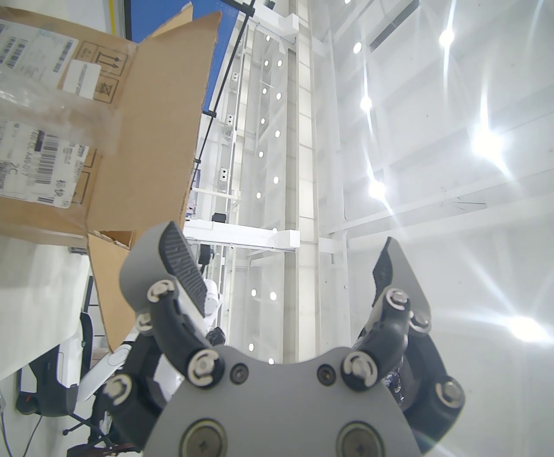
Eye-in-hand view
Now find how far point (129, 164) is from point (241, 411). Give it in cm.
21.3 cm
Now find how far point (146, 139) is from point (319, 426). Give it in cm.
22.9 cm
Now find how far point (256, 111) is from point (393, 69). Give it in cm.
435.8 cm
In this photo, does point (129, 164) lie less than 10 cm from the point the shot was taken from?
no
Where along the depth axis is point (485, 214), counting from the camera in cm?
255.5 cm
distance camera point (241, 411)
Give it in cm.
5.1 cm
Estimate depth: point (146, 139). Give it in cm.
18.2 cm
